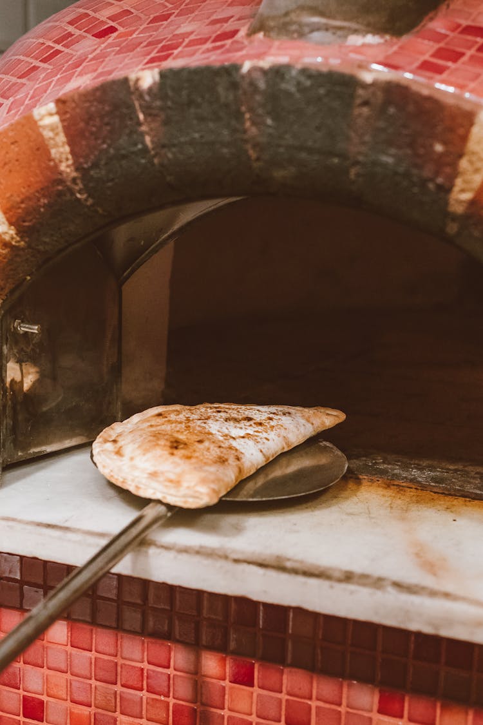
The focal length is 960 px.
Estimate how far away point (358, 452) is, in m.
1.084
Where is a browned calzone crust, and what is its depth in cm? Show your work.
Location: (201, 446)
Edges: (98, 466), (344, 416)
Size in the image = sqrt((344 - 98)**2 + (466 - 416)**2) = 251 px
True size ~ 24.0 cm
Distance from the camera = focal length * true size / size in the image = 960 * 24.0 / 251 = 91.8 cm
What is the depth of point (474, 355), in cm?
118.3
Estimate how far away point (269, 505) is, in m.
0.914
